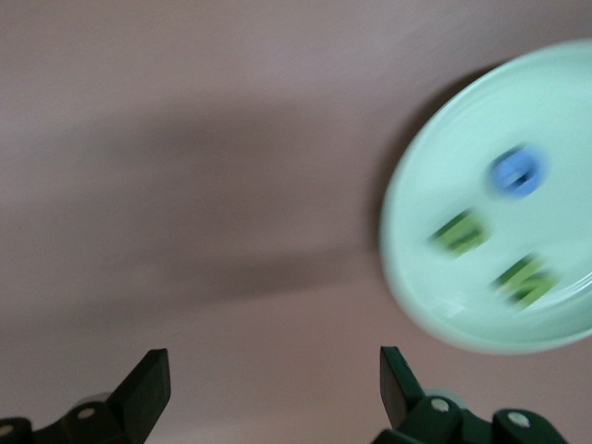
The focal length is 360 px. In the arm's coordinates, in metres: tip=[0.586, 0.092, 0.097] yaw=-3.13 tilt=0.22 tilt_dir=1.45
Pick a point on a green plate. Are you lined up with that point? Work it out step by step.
Green plate: at (416, 268)
Going straight down, the gripper lands at: (285, 260)
Offset right in the picture ≈ 0.091 m
Offset up in the picture ≈ -0.001 m
Picture right, in the arm's axes = (cos(yaw), sin(yaw)) = (cos(-3.13), sin(-3.13)) = (-1.000, -0.012)
Picture up, in the arm's axes = (-sin(yaw), cos(yaw)) = (0.012, -1.000)
Move = offset right × picture right + offset up × picture up = 0.091 × (-1.000, -0.012) + (-0.001) × (0.012, -1.000) = (-0.091, 0.000) m
Target = tip + move = (0.586, 0.092) + (-0.091, 0.000) = (0.495, 0.092) m
Distance to move = √((-0.091)² + 0.000²) = 0.091 m
Lined up (within 0.02 m)? 0.091 ≥ 0.02, so no
